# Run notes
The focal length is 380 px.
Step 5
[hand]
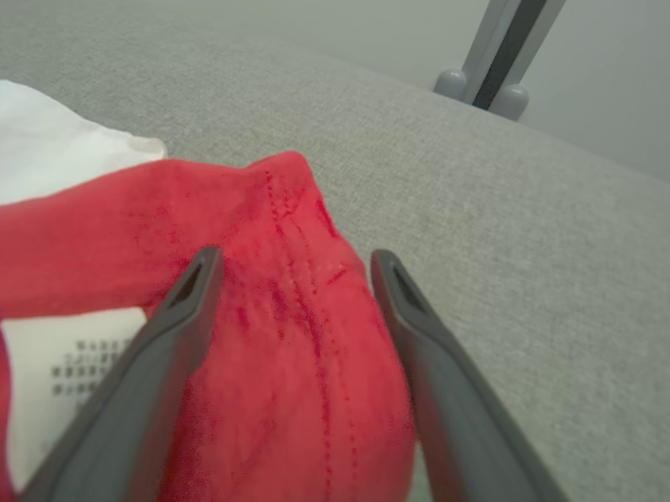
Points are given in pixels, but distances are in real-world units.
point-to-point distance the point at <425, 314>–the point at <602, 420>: 8.2 cm.
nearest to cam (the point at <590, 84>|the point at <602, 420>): The point at <602, 420>.
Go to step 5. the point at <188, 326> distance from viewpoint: 7.9 cm.
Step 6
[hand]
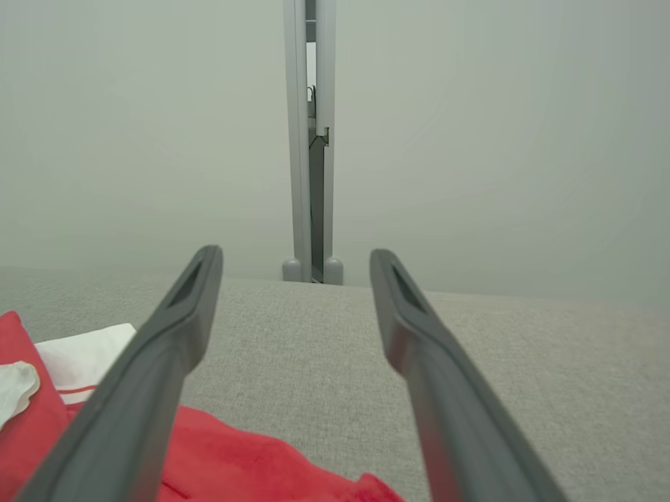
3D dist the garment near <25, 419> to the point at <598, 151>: 80.8 cm.
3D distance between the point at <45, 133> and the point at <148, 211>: 25.0 cm.
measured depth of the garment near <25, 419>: 16.9 cm.
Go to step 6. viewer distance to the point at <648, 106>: 62.5 cm.
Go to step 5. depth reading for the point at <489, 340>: 13.1 cm.
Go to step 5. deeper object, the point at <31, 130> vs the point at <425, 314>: The point at <31, 130>.
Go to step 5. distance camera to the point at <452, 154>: 20.4 cm.
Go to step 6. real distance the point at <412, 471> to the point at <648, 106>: 70.9 cm.
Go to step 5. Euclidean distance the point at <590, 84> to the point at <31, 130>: 57.9 cm.
